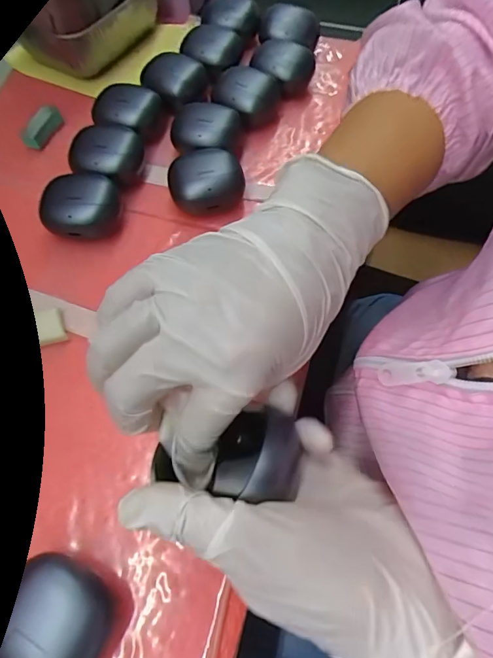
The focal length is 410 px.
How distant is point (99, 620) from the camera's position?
0.194 meters

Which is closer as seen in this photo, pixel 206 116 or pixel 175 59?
pixel 206 116

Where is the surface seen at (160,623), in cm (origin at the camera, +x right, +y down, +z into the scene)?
(-4.4, 15.0, 21.0)

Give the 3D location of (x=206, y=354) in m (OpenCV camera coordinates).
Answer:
(-0.016, 0.010, 0.160)

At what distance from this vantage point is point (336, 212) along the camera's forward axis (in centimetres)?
19.0

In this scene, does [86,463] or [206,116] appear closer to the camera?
[86,463]

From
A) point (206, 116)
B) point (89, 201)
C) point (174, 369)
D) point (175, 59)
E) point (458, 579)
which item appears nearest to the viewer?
point (458, 579)

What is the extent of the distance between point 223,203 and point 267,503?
222 millimetres

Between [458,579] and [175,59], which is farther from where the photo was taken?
[175,59]

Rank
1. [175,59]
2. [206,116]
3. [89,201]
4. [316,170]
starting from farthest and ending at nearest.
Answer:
1. [175,59]
2. [206,116]
3. [89,201]
4. [316,170]

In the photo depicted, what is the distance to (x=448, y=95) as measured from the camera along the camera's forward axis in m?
0.222

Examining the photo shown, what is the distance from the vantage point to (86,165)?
0.314m

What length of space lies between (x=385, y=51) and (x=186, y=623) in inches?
12.79

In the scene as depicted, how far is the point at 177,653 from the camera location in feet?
0.672

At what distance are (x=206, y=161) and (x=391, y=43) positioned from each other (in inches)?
5.43

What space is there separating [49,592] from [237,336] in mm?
156

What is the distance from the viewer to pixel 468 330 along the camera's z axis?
0.545ft

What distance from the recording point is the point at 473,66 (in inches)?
8.18

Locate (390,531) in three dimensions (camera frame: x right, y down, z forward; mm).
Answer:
(51, 72, 146)

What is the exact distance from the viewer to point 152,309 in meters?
0.162

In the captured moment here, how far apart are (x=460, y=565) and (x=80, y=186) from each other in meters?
0.308

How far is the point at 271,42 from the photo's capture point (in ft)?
1.212
